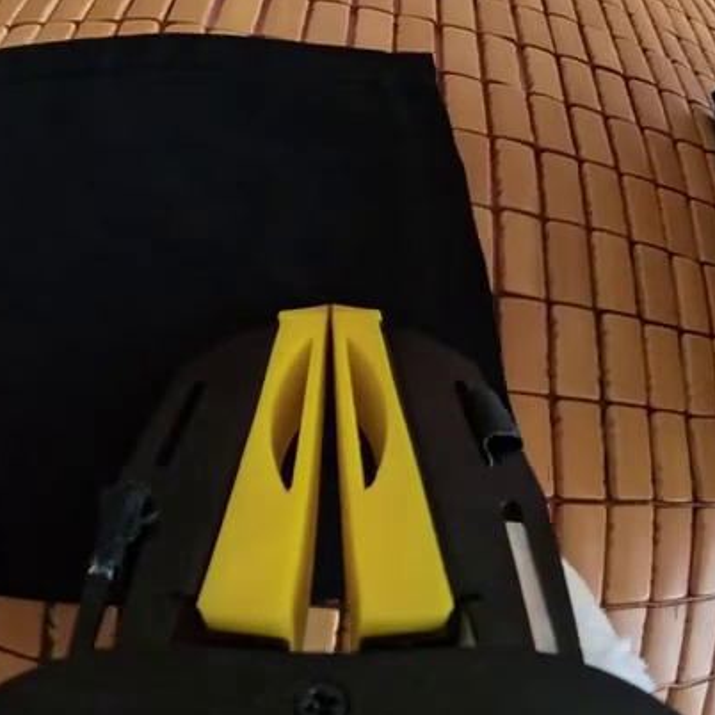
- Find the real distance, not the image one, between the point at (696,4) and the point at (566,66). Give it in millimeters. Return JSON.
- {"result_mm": 214}
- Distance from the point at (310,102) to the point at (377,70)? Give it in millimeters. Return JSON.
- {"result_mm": 40}
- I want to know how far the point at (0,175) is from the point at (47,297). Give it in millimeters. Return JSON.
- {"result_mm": 64}
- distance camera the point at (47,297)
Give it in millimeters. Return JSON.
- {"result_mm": 156}
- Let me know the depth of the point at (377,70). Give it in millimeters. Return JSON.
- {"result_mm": 209}
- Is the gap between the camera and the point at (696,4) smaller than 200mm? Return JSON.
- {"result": false}
